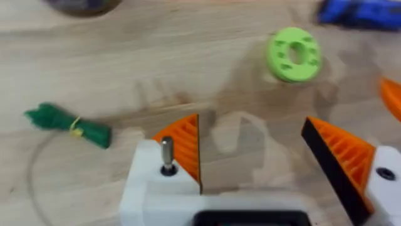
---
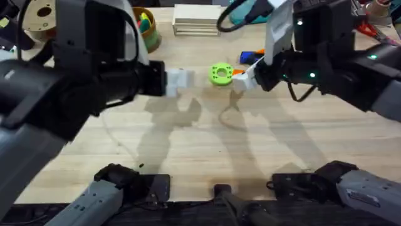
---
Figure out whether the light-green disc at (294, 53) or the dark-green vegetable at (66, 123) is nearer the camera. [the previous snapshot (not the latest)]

the dark-green vegetable

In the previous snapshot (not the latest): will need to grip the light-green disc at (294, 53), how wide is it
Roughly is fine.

91 mm

